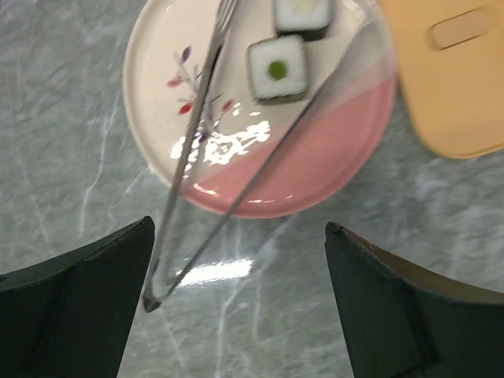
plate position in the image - <315, 157>
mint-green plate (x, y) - no mint-green plate in view
